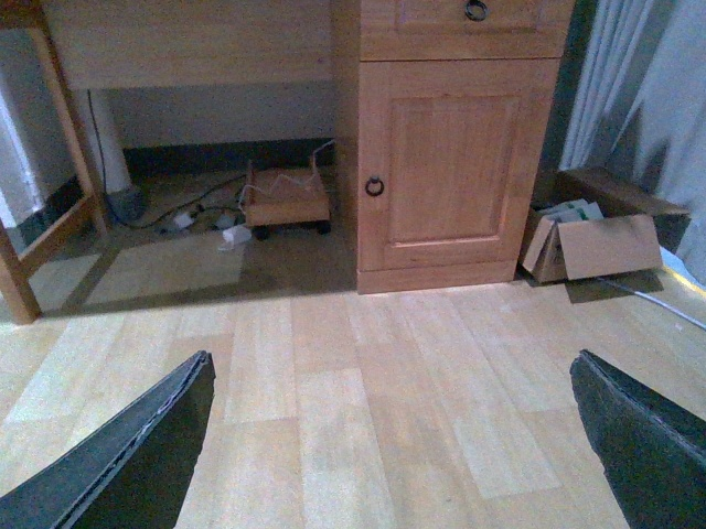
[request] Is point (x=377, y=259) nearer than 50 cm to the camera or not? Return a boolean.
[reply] false
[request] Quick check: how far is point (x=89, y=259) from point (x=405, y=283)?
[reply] Roughly 92.7 cm.
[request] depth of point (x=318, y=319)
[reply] Roughly 100.8 cm from the viewpoint.
